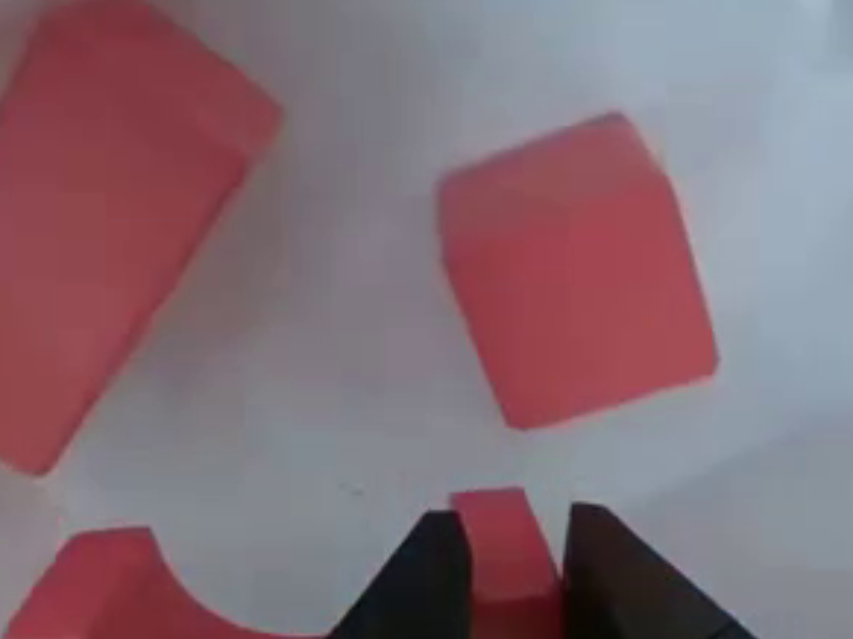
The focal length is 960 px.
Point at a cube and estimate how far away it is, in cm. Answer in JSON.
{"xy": [575, 274], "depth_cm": 12.5}
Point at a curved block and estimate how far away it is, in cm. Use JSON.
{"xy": [505, 517], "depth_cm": 10.4}
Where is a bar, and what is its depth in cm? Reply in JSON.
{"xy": [63, 230], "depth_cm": 12.6}
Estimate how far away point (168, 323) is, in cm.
16.3
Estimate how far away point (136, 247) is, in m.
0.127
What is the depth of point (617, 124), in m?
0.141
